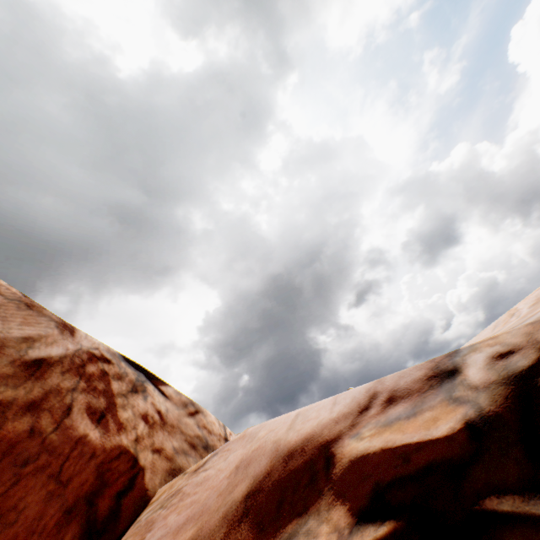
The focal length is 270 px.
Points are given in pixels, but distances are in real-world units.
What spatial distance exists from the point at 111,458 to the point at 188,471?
1489 millimetres

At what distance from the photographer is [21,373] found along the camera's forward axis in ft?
16.4

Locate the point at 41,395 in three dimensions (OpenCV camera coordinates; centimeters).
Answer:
(-425, 233, 503)

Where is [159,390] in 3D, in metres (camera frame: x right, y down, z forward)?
(-3.14, 3.40, 7.63)

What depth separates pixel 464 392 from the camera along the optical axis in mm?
2656

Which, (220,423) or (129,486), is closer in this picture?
(129,486)

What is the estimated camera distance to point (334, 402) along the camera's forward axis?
4.26m

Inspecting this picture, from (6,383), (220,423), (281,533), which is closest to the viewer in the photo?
(281,533)

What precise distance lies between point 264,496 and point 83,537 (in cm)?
357

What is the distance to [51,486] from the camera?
4457mm

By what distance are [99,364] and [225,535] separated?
502 cm

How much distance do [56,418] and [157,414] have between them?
7.77 feet

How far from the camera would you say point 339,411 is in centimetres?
388

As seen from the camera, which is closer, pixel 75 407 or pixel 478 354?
pixel 478 354

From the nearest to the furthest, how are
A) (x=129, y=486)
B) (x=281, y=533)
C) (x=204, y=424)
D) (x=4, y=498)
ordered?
(x=281, y=533)
(x=4, y=498)
(x=129, y=486)
(x=204, y=424)

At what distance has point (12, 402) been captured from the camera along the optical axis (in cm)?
461

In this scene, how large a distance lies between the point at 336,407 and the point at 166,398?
18.1ft

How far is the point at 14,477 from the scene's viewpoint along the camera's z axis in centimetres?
419

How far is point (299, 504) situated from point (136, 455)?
4.48m

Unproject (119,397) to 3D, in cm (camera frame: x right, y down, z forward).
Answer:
(-357, 303, 640)

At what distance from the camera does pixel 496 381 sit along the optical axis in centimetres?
253

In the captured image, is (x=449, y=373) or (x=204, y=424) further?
(x=204, y=424)

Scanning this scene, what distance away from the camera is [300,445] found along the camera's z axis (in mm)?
3654
